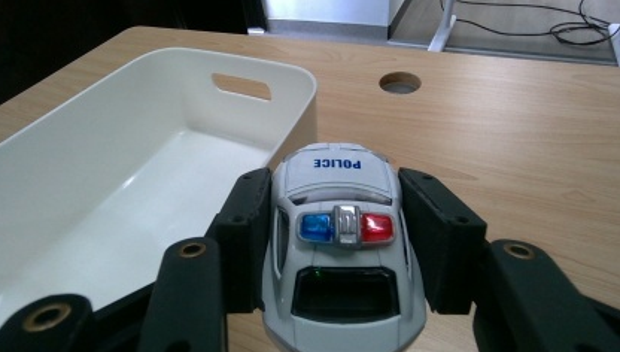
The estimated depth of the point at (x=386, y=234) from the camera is 7.9 cm.
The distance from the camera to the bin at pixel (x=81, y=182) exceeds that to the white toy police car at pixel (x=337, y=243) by 21.6 cm.
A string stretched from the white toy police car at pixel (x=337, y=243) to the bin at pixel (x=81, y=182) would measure 30.6 cm.
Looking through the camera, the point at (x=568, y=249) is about 23.2 cm away.
